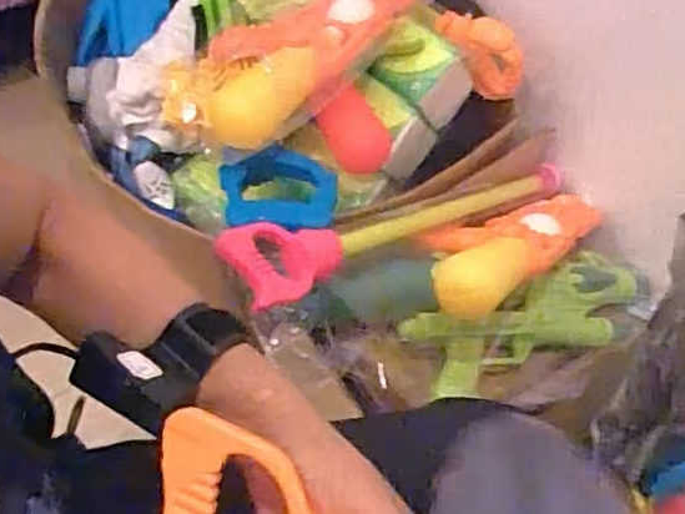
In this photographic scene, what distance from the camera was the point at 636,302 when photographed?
3.192 feet

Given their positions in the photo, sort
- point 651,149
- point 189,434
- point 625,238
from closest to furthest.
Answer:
point 189,434 → point 651,149 → point 625,238

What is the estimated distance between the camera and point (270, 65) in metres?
0.803

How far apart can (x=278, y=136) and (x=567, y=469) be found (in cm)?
57.5

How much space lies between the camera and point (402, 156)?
37.22 inches

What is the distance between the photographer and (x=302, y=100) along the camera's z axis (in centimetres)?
81.8

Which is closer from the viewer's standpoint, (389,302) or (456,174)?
(389,302)

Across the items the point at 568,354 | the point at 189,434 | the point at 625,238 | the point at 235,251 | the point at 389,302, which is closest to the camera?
the point at 189,434

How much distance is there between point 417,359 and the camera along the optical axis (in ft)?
2.899

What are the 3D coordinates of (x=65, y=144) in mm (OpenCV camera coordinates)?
(-321, -131, 877)

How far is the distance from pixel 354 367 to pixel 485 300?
0.177m

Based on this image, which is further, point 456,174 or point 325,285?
point 456,174

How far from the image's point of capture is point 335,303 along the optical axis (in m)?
0.809

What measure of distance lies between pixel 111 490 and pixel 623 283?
0.671 m

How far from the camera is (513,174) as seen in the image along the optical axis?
1.016m

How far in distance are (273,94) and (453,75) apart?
265mm

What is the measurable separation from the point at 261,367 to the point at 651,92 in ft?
2.492

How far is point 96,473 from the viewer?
564 mm

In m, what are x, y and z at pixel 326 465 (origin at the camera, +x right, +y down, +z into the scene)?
(-0.008, 0.105, 0.384)

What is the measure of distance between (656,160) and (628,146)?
0.041m

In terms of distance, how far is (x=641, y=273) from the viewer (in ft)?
3.209

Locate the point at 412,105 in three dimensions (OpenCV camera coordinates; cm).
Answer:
(8.2, -17.8, 90.5)

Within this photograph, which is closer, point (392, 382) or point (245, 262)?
point (245, 262)
